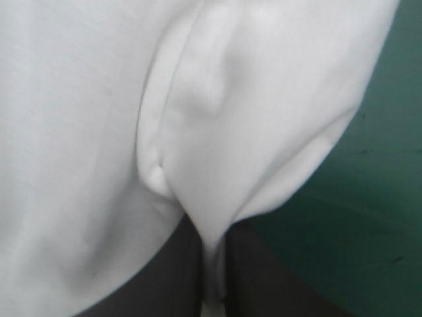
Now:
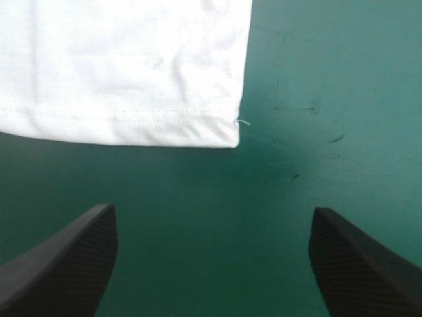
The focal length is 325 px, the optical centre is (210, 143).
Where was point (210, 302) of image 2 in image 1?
out of view
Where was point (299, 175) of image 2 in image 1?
[400, 254]
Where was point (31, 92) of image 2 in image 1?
out of view
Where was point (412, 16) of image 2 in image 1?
out of view
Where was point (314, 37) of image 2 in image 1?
out of view
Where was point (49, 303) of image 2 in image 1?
on the gripper
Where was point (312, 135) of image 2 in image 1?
out of view
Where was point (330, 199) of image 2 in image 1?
out of view
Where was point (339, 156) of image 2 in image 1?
out of view
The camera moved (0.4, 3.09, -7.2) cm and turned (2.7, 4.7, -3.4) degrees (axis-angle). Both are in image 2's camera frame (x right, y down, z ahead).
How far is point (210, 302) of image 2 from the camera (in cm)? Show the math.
In image 1: out of view, so can't triangulate
Estimated depth ~ 21.2 cm
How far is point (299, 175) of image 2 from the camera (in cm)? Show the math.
In image 1: (400, 254)
Lens distortion: small
Corrected for the turn = (400, 254) rotated by (-2.7, -4.7, 3.4) degrees = (362, 276)
Disparity in y = 276 - 175 = 101 px
Pixels from centre = 276 - 143 = 133 px
Depth = (focal length * move down - pixels from centre * move ahead) / disparity = (325 * 3.09 - 133 * (-7.2)) / 101 = (1004.25 - (-957.6)) / 101 = 1961.85 / 101 = 19.4 cm
